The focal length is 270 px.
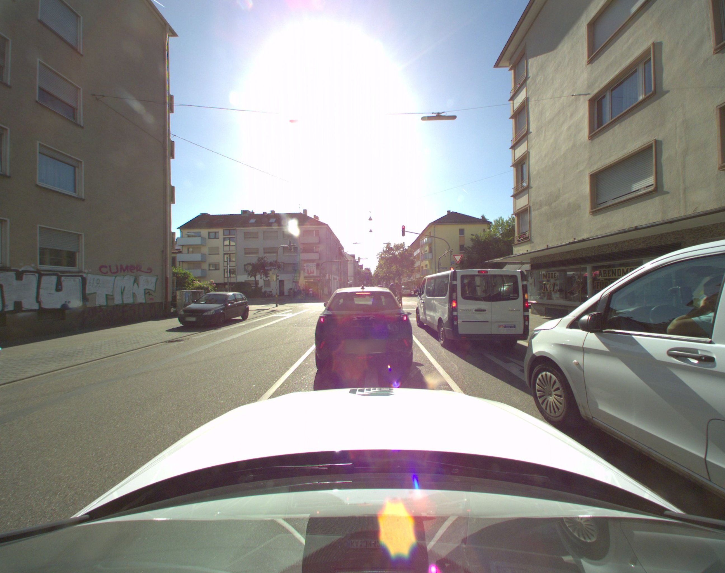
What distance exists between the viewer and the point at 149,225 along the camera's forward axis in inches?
530

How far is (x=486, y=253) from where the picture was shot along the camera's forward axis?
38927 millimetres

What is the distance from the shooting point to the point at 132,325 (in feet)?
38.4

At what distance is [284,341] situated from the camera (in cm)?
791

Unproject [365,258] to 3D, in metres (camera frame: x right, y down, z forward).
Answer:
(-0.25, -3.82, 40.10)

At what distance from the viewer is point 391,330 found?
15.3 feet

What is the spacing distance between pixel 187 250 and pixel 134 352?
4927cm

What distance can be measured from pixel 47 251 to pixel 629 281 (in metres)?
15.5

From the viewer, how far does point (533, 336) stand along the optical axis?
339cm

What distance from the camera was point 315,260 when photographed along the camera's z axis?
47229 millimetres

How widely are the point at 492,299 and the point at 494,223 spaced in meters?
47.3

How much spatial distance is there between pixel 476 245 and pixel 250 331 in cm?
3681

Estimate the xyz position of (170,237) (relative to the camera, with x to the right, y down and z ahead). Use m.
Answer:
(-10.79, -2.58, 14.82)

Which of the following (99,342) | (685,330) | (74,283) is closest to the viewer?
(685,330)

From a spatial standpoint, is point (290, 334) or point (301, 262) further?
point (301, 262)

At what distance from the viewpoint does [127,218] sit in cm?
1224

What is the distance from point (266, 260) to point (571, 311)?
4898cm

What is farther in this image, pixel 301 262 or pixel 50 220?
pixel 301 262

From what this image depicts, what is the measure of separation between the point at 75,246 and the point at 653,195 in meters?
19.4

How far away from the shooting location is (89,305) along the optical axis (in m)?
10.5

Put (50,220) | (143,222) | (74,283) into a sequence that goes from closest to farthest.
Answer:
(50,220) < (74,283) < (143,222)

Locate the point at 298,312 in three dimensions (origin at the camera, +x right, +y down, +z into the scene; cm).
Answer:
(-444, 175, 1747)

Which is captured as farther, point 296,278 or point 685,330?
point 296,278
